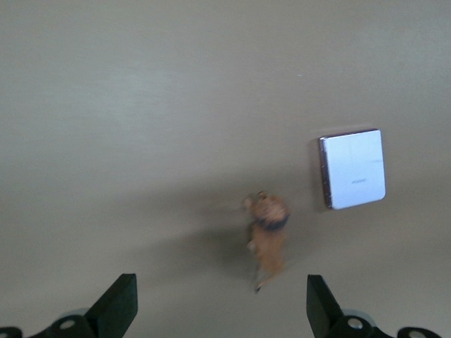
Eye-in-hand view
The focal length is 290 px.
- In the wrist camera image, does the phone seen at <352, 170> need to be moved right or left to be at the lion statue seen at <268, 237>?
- Left
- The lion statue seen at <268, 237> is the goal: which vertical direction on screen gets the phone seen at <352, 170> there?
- Down
